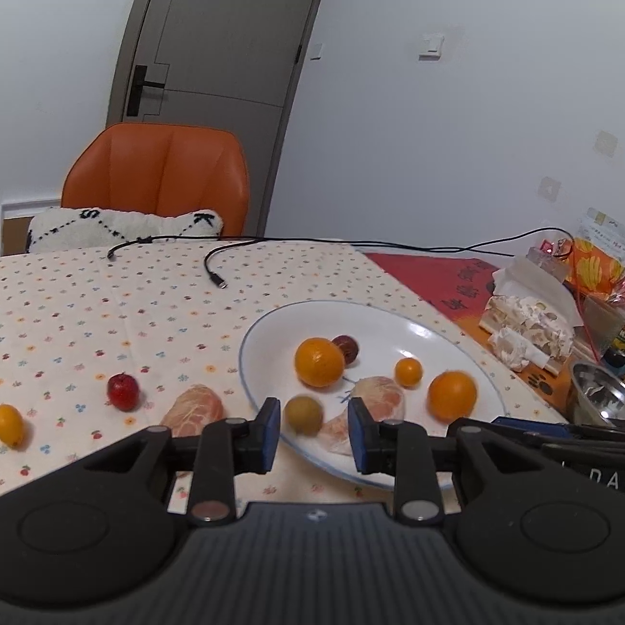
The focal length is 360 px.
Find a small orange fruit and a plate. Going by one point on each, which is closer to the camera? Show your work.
Small orange fruit: at (320, 363), depth ~ 26.2 cm
Plate: at (387, 337), depth ~ 34.0 cm
Compare the depths: 26.2 < 34.0
Closer to the camera: small orange fruit
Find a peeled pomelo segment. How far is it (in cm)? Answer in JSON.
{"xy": [381, 395], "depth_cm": 25.6}
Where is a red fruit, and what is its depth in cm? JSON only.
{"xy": [122, 391], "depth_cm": 20.9}
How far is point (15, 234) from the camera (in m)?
1.089
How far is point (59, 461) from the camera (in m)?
0.163
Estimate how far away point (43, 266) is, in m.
0.343
